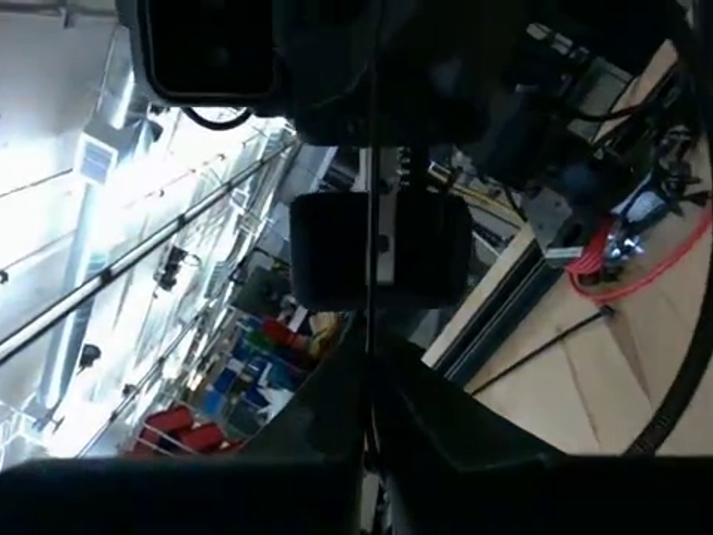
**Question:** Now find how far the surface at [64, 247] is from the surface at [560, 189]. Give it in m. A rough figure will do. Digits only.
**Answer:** 4.3

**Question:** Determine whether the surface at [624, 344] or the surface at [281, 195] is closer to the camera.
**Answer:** surface at [624, 344]

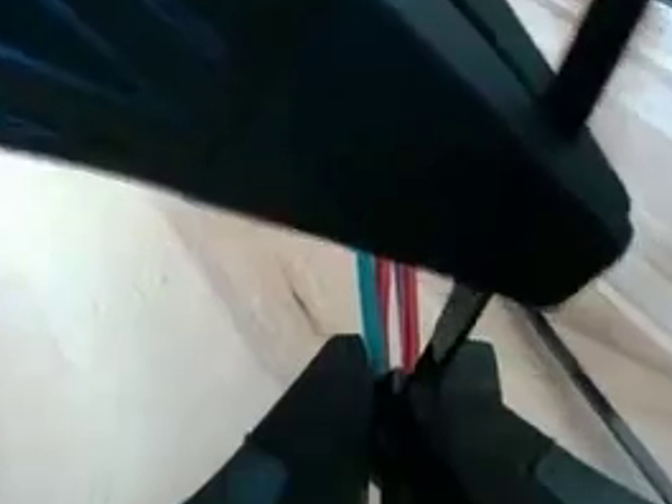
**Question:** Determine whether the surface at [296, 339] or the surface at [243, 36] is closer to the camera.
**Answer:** surface at [243, 36]

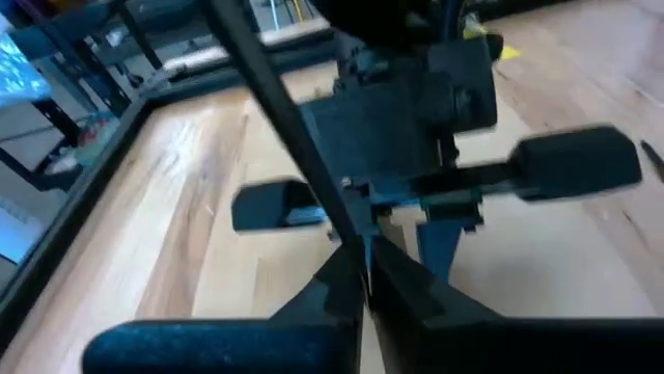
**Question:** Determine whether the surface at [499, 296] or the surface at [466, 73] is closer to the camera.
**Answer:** surface at [466, 73]

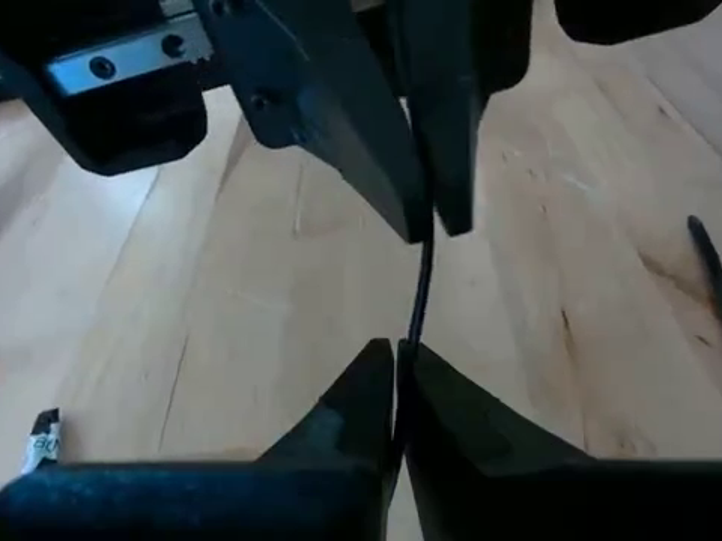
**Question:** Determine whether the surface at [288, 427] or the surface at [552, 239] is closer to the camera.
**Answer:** surface at [288, 427]

